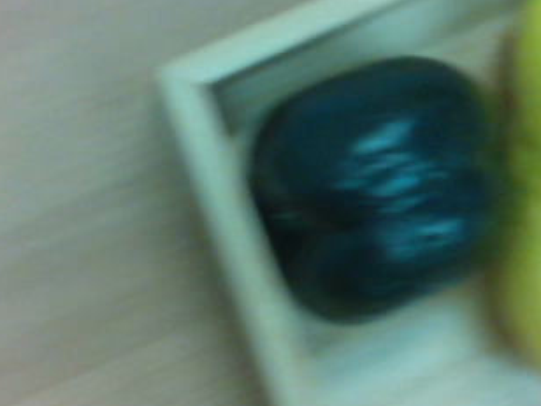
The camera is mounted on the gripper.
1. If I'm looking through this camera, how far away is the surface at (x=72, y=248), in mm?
280 mm
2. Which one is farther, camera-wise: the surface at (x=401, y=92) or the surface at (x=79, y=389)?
the surface at (x=79, y=389)
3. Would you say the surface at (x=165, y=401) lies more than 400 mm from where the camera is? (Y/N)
N
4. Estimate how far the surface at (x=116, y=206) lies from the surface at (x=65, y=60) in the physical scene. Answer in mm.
41 mm
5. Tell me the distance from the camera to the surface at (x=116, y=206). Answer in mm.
282 mm
